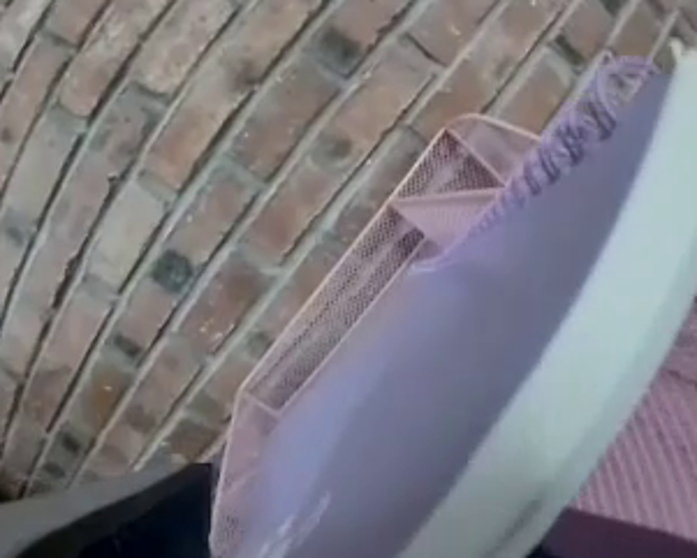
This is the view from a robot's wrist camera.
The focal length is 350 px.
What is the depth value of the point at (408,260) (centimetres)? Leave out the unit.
34
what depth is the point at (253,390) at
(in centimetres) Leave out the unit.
35
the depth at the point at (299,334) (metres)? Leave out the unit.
0.34
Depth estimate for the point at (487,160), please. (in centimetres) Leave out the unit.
33
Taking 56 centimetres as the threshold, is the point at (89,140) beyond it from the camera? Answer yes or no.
No
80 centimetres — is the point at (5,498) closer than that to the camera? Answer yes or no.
Yes
